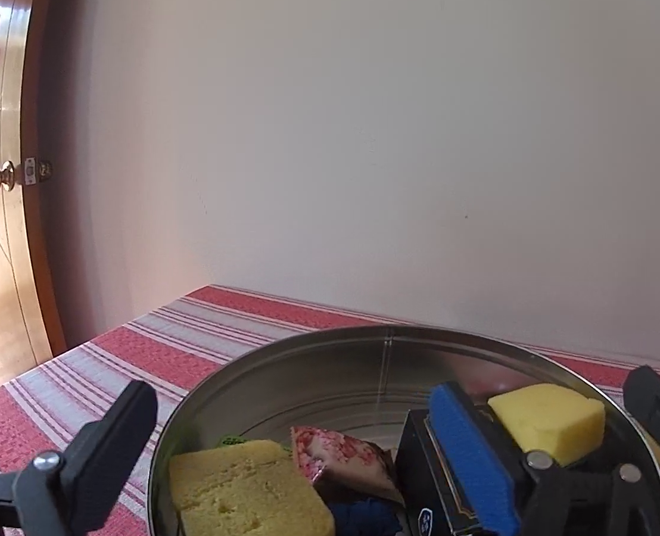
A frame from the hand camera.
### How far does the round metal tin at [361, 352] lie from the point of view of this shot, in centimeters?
~23.4 cm

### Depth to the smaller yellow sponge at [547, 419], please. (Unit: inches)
~6.4 in

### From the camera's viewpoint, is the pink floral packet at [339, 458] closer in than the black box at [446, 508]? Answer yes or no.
no

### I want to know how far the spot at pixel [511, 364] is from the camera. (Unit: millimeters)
~213 mm

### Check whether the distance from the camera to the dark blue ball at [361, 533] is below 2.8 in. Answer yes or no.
no

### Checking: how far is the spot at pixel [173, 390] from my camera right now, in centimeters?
~27.4 cm

